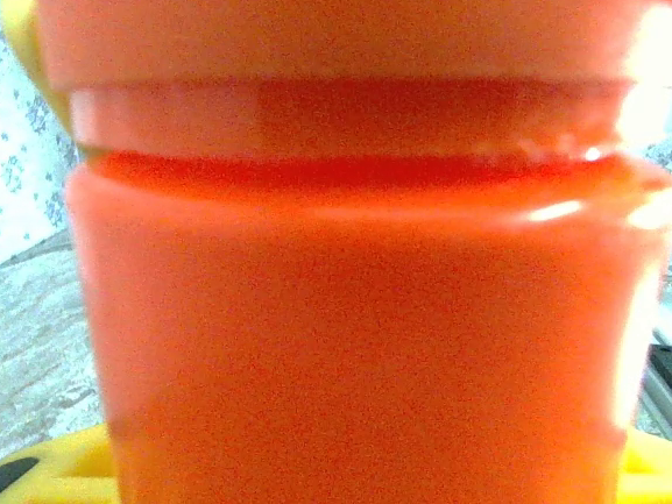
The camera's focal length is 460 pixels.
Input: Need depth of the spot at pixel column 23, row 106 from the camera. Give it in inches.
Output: Maybe 22.8 inches.
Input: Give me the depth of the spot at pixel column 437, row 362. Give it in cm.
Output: It's roughly 4.4 centimetres from the lens.
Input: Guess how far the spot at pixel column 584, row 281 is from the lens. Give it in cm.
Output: I'd estimate 4.4 centimetres.
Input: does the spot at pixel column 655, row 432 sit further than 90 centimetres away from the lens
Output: No
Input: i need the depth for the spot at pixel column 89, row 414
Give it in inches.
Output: 14.1 inches from the camera.
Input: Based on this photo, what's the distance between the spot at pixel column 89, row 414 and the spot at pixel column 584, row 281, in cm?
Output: Just about 40.1 centimetres.
